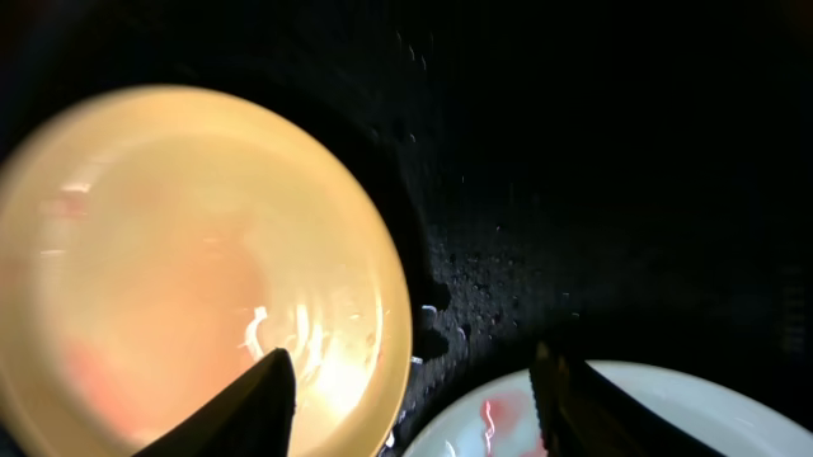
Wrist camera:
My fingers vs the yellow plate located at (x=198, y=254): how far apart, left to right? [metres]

0.095 metres to the left.

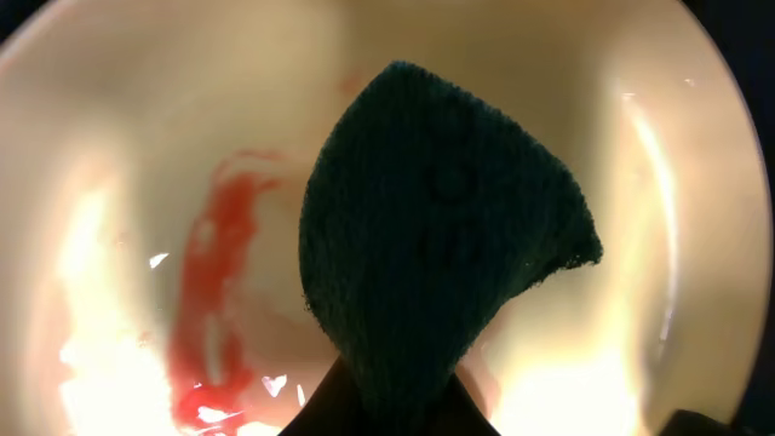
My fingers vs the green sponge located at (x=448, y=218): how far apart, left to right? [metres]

0.011 metres to the right.

